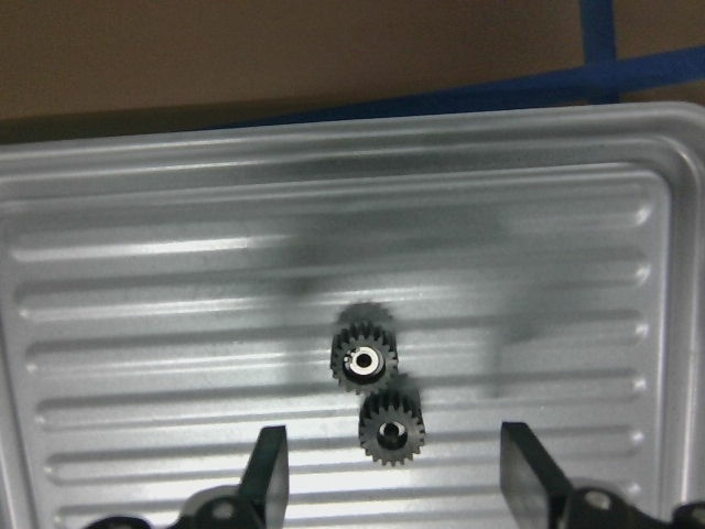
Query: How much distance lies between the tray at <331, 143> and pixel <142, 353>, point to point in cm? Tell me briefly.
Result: 9.3 centimeters
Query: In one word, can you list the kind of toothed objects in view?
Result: Gears
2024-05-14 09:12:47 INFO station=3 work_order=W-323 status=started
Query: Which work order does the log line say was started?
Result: W-323
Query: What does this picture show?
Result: Two small dark gears sit close together on a ridged silver metal tray, with black gripper fingers reaching in from the bottom edge and blue tape on a brown surface behind.
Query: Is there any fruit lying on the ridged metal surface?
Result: No, there isn't
